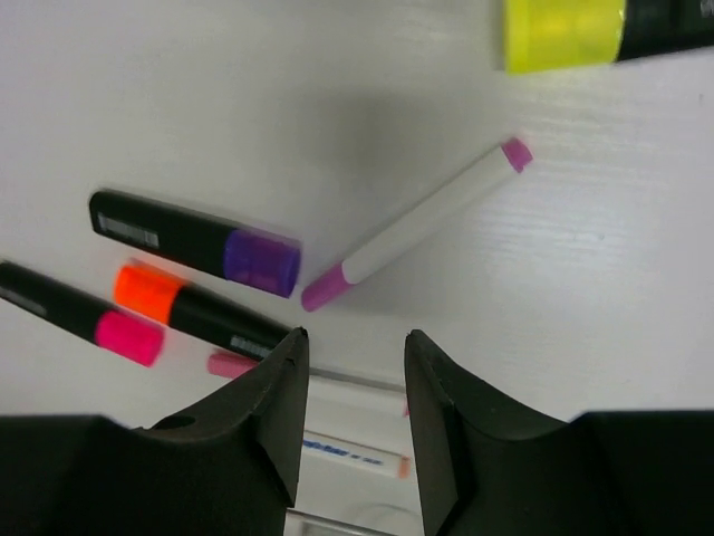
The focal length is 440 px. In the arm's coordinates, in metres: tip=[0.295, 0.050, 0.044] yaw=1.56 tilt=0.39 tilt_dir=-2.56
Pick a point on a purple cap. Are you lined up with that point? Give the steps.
Purple cap: at (261, 259)
Going straight down, the gripper lands at: (387, 255)
Error right in the image ≈ -0.055 m
Error up in the image ≈ -0.001 m
Image right, in the arm's axes = (cos(yaw), sin(yaw)) = (cos(1.56), sin(1.56)) = (0.011, 1.000)
Image up, in the arm's axes = (-sin(yaw), cos(yaw)) = (-1.000, 0.011)
Move = error right × image right + error up × image up = -0.055 × (0.011, 1.000) + (-0.001) × (-1.000, 0.011) = (0.000, -0.055) m
New position = tip + move = (0.295, 0.050) + (0.000, -0.055) = (0.295, -0.005) m
Distance to move = √(0.000² + (-0.055)²) = 0.055 m
Lined up (within 0.02 m)? 0.055 ≥ 0.02, so no
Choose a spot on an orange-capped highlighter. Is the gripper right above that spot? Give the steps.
Orange-capped highlighter: at (145, 289)
Going straight down, the gripper lands at: (387, 255)
Error right in the image ≈ -0.125 m
Error up in the image ≈ -0.027 m
Image right, in the arm's axes = (cos(yaw), sin(yaw)) = (cos(1.56), sin(1.56)) = (0.011, 1.000)
Image up, in the arm's axes = (-sin(yaw), cos(yaw)) = (-1.000, 0.011)
Move = error right × image right + error up × image up = -0.125 × (0.011, 1.000) + (-0.027) × (-1.000, 0.011) = (0.026, -0.125) m
New position = tip + move = (0.295, 0.050) + (0.026, -0.125) = (0.321, -0.075) m
Distance to move = √(0.026² + (-0.125)²) = 0.128 m
Lined up (within 0.02 m)? 0.128 ≥ 0.02, so no
